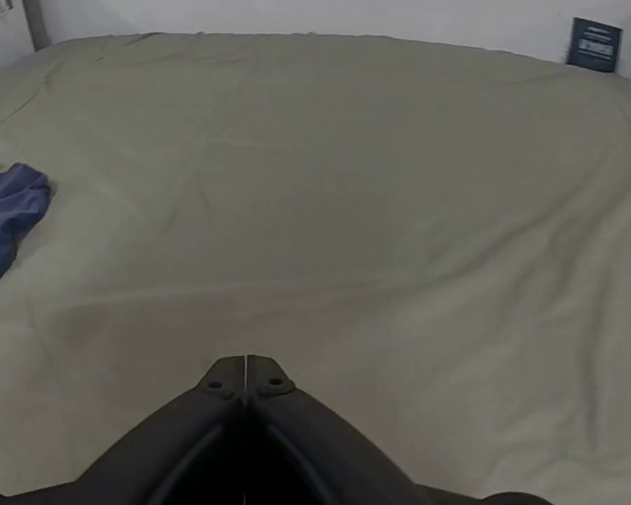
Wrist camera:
### The spot at pixel 509,112 and the spot at pixel 370,229: which one is nearer to the camera?
That would be the spot at pixel 370,229.

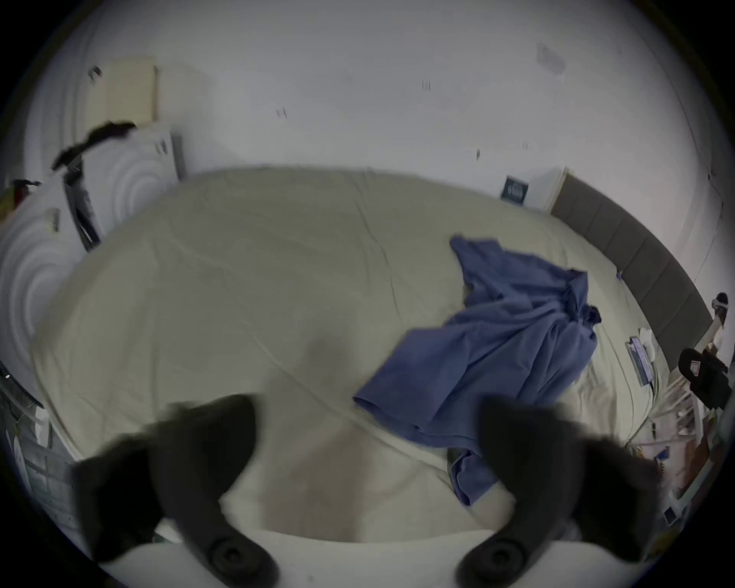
### The spot at pixel 380,290 and the spot at pixel 405,262: which one is nearer to the camera?
That would be the spot at pixel 380,290.

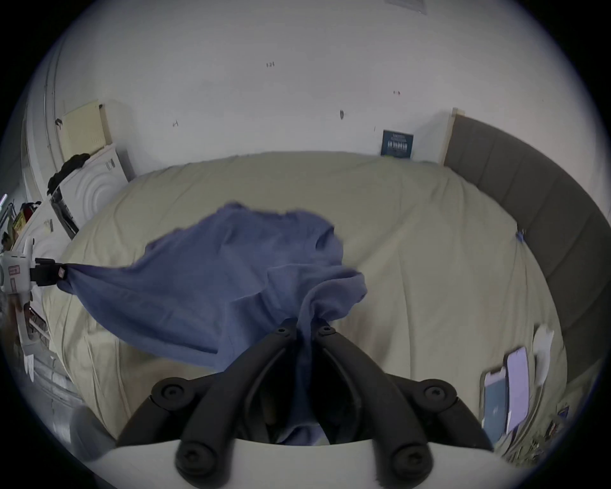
### The spot at pixel 277,166 and the spot at pixel 443,307: which one is nearer to the camera?
That would be the spot at pixel 443,307.

